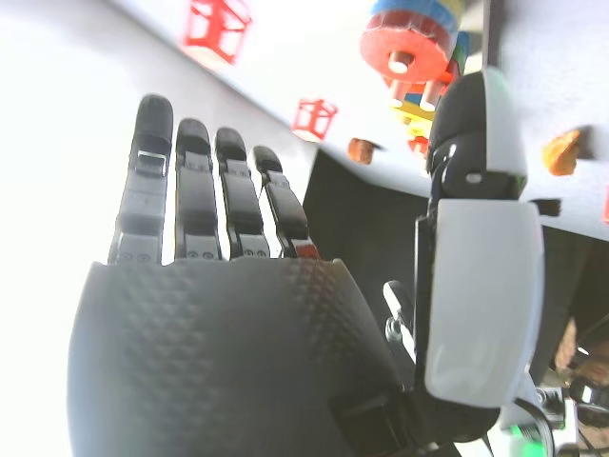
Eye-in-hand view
Prompt: Find the distance between the spot at (559, 275) and the camera. I need it in millimetres. A rough figure will do.
Response: 980

Prompt: Between the spot at (374, 125) and the spot at (317, 188), which is nearer the lens?
Response: spot at (374, 125)

Prompt: Please tell me the depth of the spot at (334, 91) as seen from the camera. I need it in millimetres. A rough figure will do.
Response: 318

Prompt: Q: distance between the spot at (265, 56) and the spot at (334, 91) (millimetres)? A rough figure will do.
Response: 78

Prompt: dist the spot at (374, 125) to the spot at (436, 19) (millimetres)? A rough figure will do.
Response: 265

Prompt: Compute the depth of the spot at (265, 56) in camera coordinates. I need it in millimetres. A rough figure will do.
Response: 290

Prompt: Measure how far the spot at (75, 63) and the spot at (559, 275) are from each other. I need it in millimetres. A rough figure will do.
Response: 1325

Prompt: What's the z-distance of the spot at (436, 19) from the camera (millimetres)? A rough figure will do.
Response: 117

